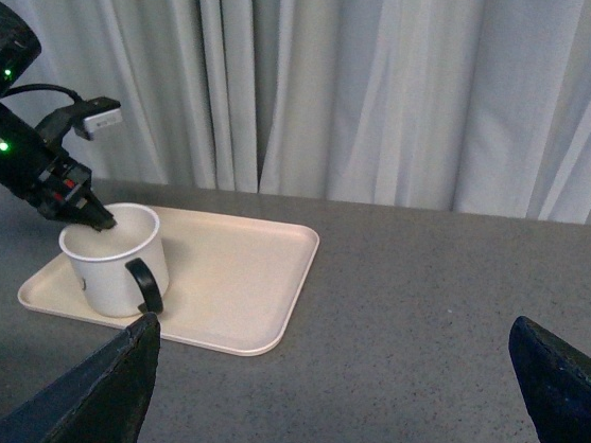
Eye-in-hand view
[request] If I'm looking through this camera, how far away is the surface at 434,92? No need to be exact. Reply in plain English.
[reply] The surface at 434,92 sits about 55cm away.
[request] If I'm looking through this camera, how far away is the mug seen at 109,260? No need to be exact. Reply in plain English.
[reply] The mug seen at 109,260 sits about 39cm away.
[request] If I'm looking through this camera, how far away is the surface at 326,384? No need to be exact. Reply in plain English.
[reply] The surface at 326,384 sits about 37cm away.
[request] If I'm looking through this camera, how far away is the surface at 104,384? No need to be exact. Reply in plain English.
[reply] The surface at 104,384 sits about 7cm away.
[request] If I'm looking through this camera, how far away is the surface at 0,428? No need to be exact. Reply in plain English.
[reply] The surface at 0,428 sits about 6cm away.
